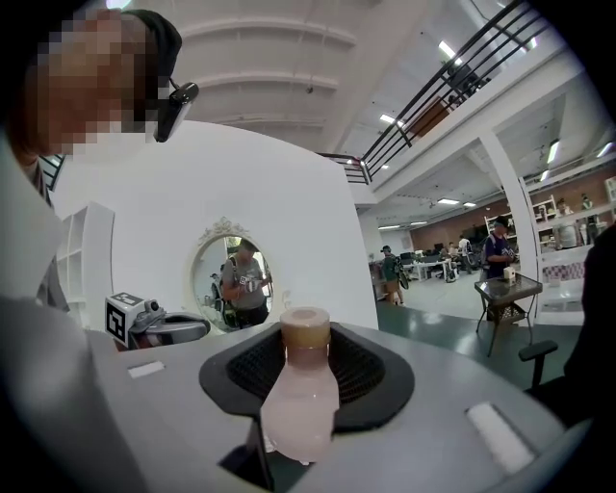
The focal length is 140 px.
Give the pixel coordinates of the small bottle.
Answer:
(299, 400)

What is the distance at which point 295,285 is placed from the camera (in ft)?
2.889

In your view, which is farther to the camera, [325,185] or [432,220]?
[432,220]

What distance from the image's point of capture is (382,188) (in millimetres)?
2952

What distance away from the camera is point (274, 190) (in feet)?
3.176

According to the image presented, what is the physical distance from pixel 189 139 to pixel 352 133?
6145 mm

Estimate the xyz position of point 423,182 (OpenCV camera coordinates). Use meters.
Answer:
(2.569, -1.452, 2.522)

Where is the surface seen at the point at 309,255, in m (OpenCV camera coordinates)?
(0.017, 0.046, 0.942)

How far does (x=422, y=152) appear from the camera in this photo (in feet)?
5.996

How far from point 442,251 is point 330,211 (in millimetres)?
5672

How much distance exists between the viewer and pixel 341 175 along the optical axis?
1.178 meters

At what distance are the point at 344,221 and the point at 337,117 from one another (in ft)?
16.485

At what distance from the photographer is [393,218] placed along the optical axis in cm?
529.3

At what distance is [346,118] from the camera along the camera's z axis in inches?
139.74

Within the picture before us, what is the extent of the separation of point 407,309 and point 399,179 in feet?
8.996

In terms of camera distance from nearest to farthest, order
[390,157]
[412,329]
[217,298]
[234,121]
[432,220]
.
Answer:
[217,298] < [412,329] < [390,157] < [234,121] < [432,220]

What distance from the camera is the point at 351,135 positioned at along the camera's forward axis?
4.962 meters

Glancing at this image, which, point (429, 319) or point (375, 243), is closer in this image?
point (429, 319)
